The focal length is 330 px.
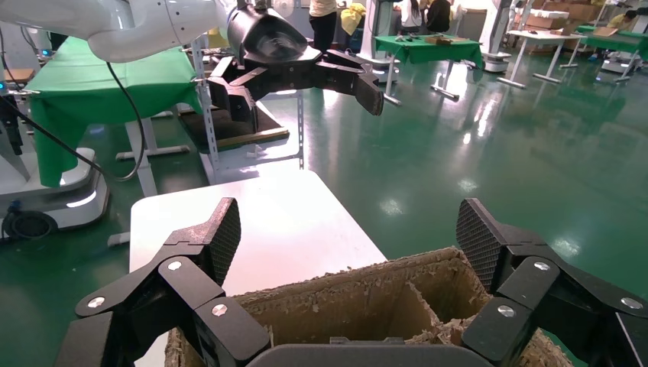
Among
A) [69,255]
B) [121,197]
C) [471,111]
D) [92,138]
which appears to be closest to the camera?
[69,255]

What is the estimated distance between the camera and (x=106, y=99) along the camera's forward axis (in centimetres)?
127.3

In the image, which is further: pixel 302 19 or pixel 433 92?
pixel 302 19

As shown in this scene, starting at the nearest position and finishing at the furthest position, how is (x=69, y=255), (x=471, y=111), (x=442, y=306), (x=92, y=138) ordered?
(x=442, y=306), (x=69, y=255), (x=92, y=138), (x=471, y=111)

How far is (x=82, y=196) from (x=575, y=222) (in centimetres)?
294.5

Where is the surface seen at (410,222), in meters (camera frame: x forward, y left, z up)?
(2.089, -0.526, -0.222)

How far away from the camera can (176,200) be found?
1010 millimetres

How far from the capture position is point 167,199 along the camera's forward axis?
101.2 centimetres

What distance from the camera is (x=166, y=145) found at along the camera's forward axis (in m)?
2.721

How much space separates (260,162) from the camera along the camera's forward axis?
5.953 feet

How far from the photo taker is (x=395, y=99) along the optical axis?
3.989m

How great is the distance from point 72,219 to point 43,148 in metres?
0.617

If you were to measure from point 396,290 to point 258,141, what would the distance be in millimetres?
1611

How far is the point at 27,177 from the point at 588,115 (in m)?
5.230

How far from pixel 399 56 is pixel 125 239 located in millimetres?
3393

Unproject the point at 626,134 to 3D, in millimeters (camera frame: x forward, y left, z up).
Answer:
(3529, -3209, 570)

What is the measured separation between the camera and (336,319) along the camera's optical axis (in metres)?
0.462

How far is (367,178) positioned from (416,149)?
680 mm

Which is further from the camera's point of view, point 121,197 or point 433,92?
point 433,92

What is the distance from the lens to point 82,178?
5.504 ft

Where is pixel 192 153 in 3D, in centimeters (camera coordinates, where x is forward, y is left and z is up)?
(262.5, 105.6, 27.0)

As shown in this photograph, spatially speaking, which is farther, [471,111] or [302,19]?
[302,19]

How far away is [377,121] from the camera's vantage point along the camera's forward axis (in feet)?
11.150
